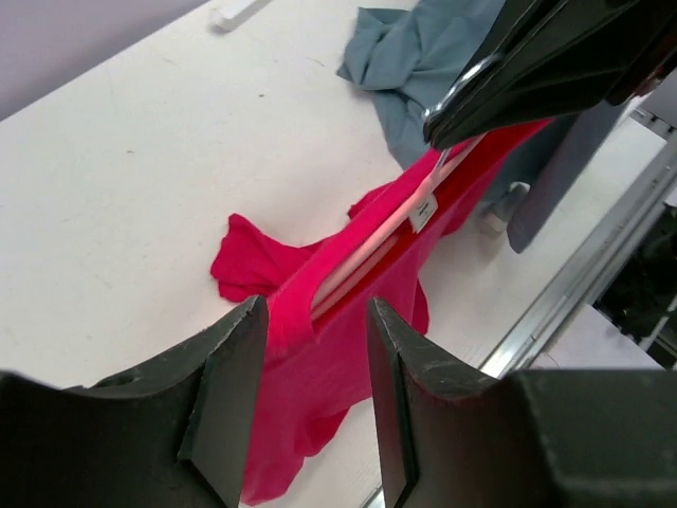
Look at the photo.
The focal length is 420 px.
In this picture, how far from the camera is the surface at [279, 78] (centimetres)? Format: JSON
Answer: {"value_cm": 64.2}
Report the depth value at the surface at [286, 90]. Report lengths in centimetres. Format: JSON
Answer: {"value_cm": 63.4}
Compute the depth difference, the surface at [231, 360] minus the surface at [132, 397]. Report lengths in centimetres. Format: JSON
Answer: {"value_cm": 4.8}
